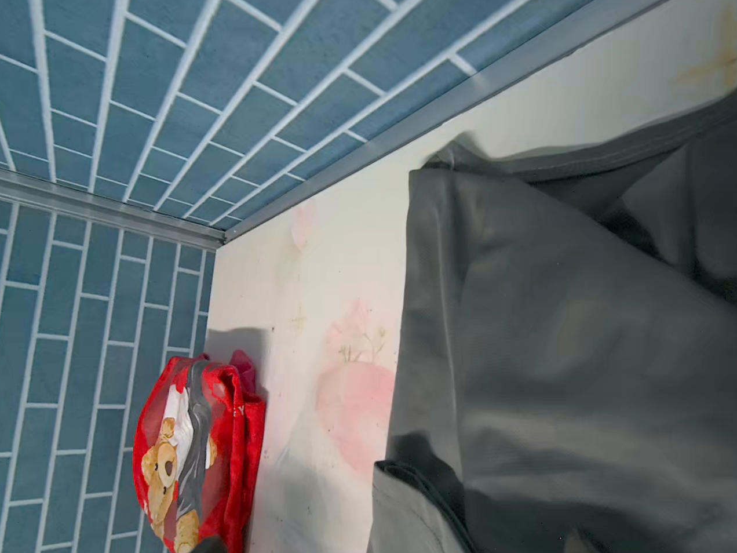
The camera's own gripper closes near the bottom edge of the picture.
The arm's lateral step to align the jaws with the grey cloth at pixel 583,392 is 7 cm to the right.
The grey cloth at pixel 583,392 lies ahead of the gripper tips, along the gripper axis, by 6 cm.
